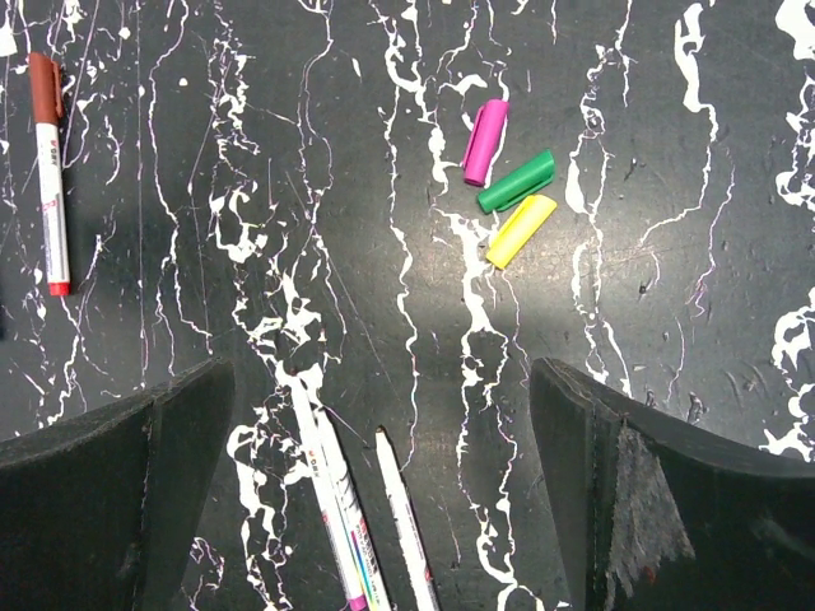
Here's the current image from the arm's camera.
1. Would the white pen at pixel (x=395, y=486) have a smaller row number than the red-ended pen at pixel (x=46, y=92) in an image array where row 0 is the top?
No.
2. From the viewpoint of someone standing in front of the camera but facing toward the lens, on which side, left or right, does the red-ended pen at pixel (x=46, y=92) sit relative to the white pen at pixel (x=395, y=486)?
Right.
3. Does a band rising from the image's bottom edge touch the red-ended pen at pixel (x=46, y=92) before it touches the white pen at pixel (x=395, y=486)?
No.
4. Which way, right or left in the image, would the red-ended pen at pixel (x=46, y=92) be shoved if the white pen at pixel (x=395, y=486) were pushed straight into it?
Left.
